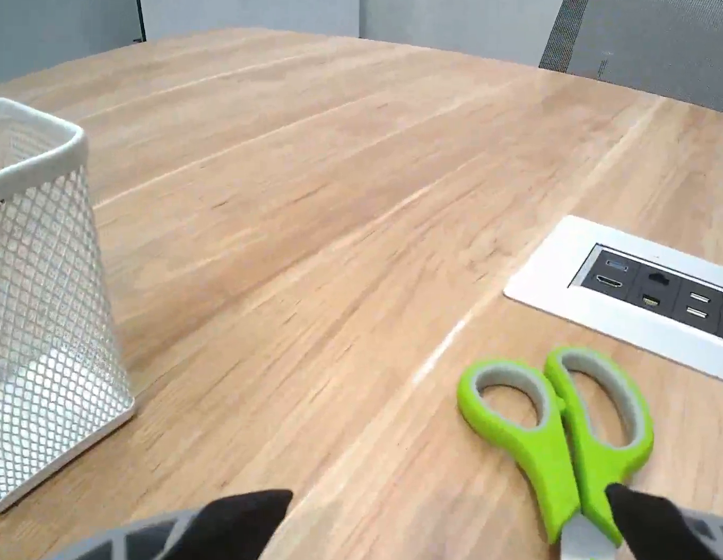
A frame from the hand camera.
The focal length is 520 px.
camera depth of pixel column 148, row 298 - 27.6 cm
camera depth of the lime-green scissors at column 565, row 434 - 18.4 cm
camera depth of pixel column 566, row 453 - 16.4 cm
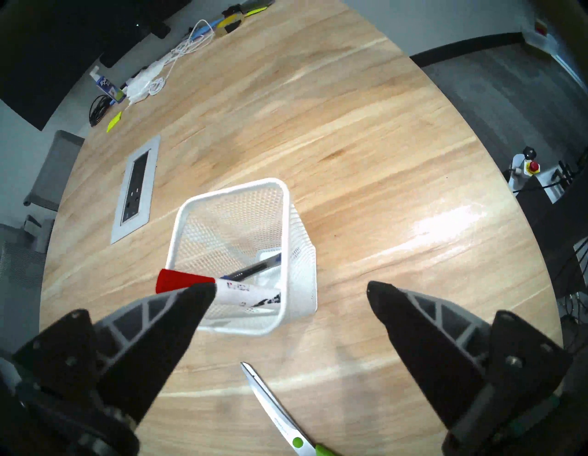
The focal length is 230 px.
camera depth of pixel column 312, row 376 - 19.2 cm
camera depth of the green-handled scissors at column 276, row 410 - 18.5 cm
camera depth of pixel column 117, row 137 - 63.8 cm
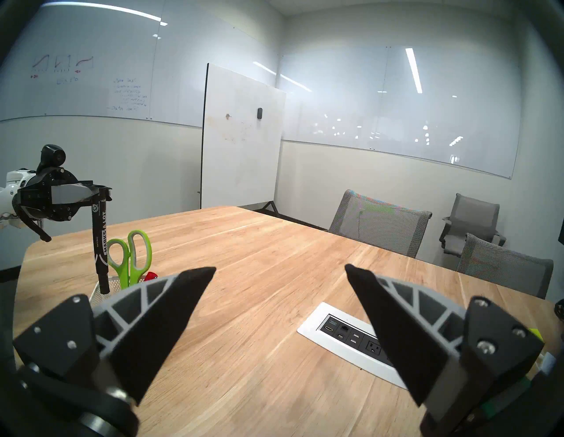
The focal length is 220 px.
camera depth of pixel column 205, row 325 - 38.7 cm
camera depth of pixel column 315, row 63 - 260.2 cm
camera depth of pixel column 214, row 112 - 203.6 cm
